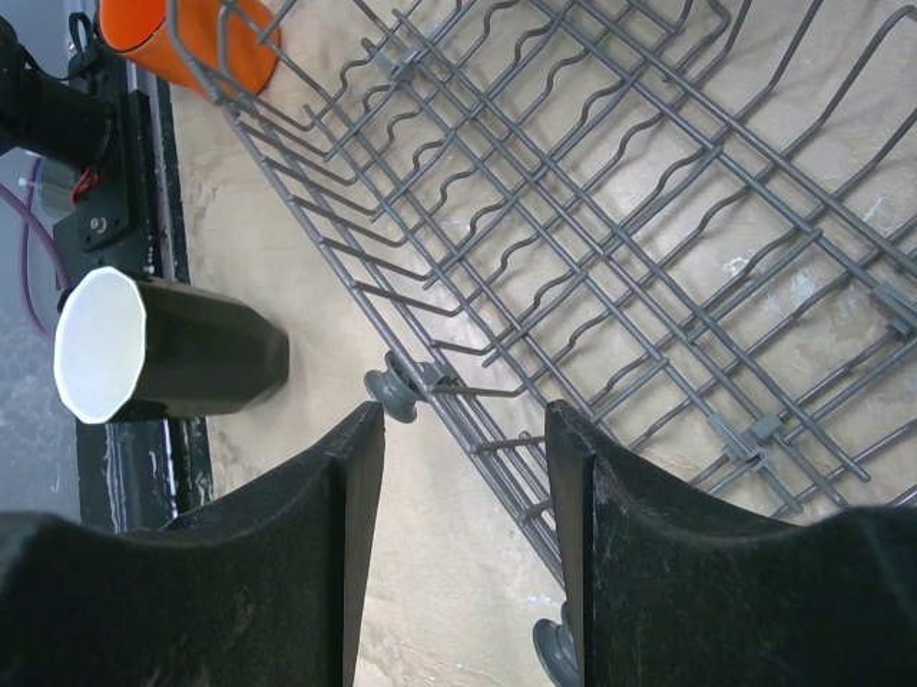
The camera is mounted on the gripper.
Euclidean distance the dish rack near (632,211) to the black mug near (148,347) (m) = 0.254
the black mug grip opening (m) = 0.075
